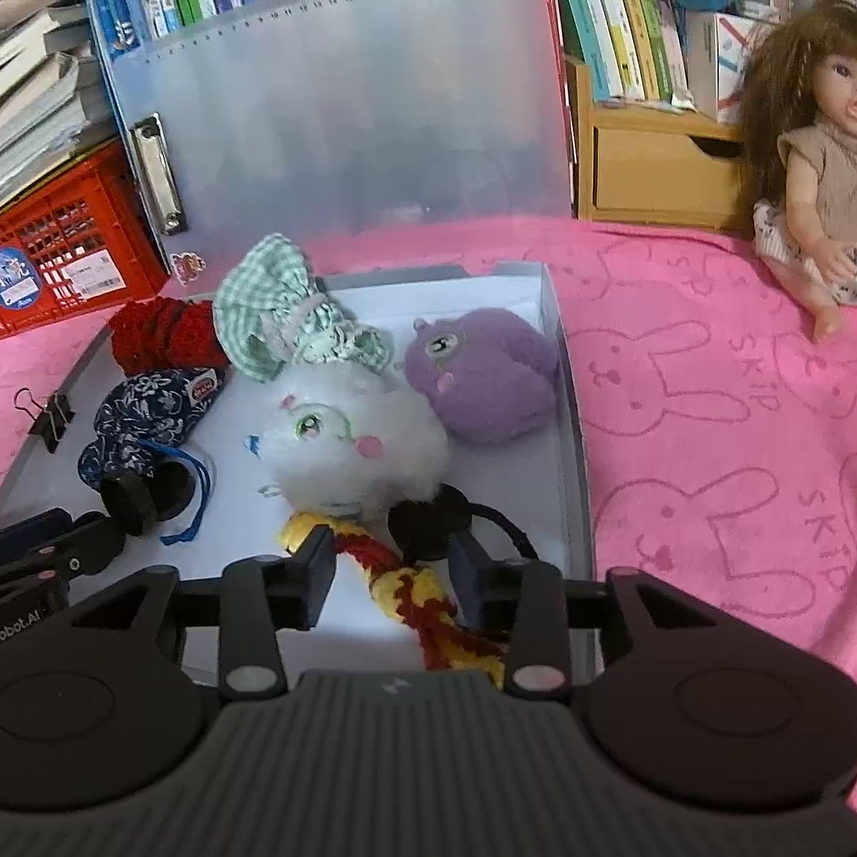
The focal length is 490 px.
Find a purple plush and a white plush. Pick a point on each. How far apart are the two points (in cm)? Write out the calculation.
Purple plush: at (489, 383), depth ≈ 20.1 cm
White plush: at (351, 442), depth ≈ 18.4 cm
Gap in the image plane ≈ 6.0 cm
Depth gap = 20.1 - 18.4 = 1.7 cm
Straight-line distance = sqrt(gap in the image plane^2 + depth gap^2) = sqrt(6.0^2 + 1.7^2) = 6.2 cm
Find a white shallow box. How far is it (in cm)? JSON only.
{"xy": [568, 396], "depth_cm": 19.7}
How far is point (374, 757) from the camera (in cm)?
4.3
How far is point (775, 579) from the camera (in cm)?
15.2
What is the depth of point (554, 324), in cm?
23.3
